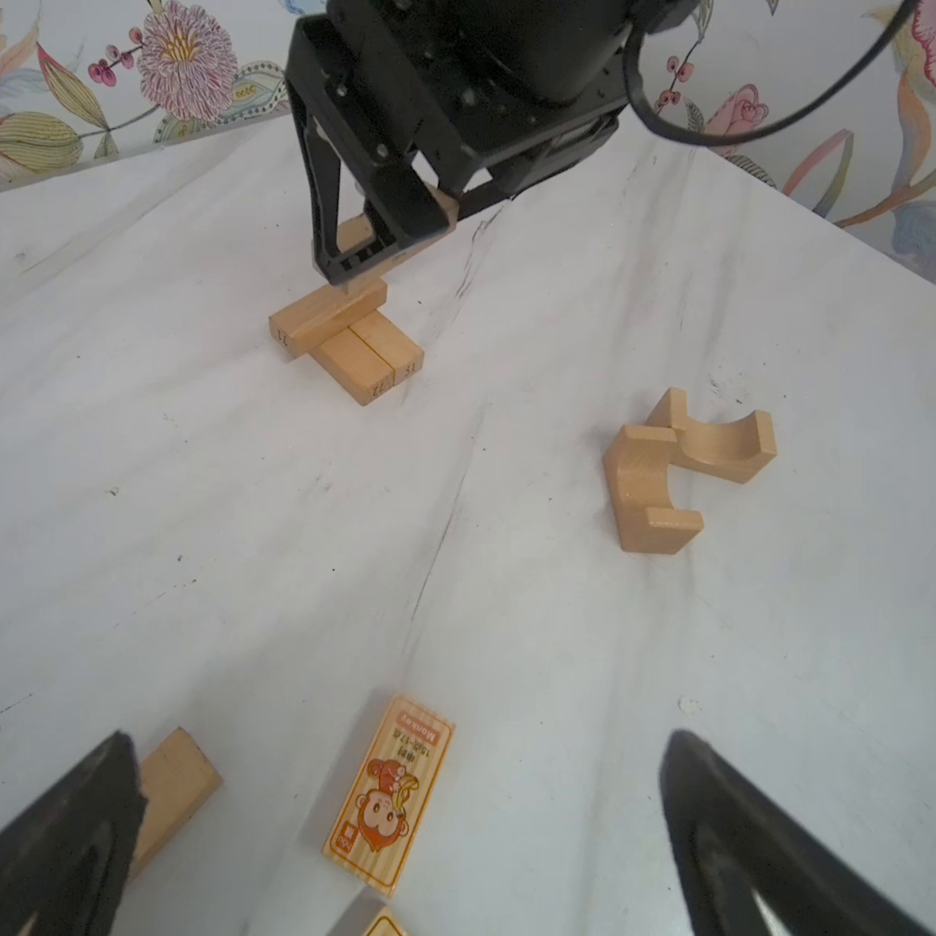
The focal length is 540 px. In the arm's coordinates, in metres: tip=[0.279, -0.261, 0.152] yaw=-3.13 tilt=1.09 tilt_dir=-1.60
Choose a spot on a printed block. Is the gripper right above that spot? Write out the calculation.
Printed block: at (387, 793)
Where the gripper would land: (365, 821)
Offset right in the picture ~ 0.008 m
Offset up in the picture ~ 0.009 m
Picture right, in the arm's axes = (cos(yaw), sin(yaw)) = (cos(-3.13), sin(-3.13)) = (-1.000, -0.012)
Picture up, in the arm's axes = (-sin(yaw), cos(yaw)) = (0.012, -1.000)
Move = offset right * picture right + offset up * picture up = 0.008 * (-1.000, -0.012) + 0.009 * (0.012, -1.000) = (-0.008, -0.009) m
New position = tip + move = (0.279, -0.261) + (-0.008, -0.009) = (0.271, -0.270) m
Length of the move = sqrt((-0.008)**2 + (-0.009)**2) = 0.012 m
Lined up (within 0.02 m)? 0.012 < 0.02, so yes
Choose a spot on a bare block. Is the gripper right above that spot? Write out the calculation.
Bare block: at (177, 782)
Where the gripper would land: (365, 821)
Offset right in the picture ~ -0.071 m
Offset up in the picture ~ 0.013 m
Picture right, in the arm's axes = (cos(yaw), sin(yaw)) = (cos(-3.13), sin(-3.13)) = (-1.000, -0.012)
Picture up, in the arm's axes = (-sin(yaw), cos(yaw)) = (0.012, -1.000)
Move = offset right * picture right + offset up * picture up = -0.071 * (-1.000, -0.012) + 0.013 * (0.012, -1.000) = (0.071, -0.012) m
New position = tip + move = (0.279, -0.261) + (0.071, -0.012) = (0.350, -0.273) m
Length of the move = sqrt(0.071**2 + (-0.012)**2) = 0.072 m
Lined up (within 0.02 m)? 0.072 >= 0.02, so no
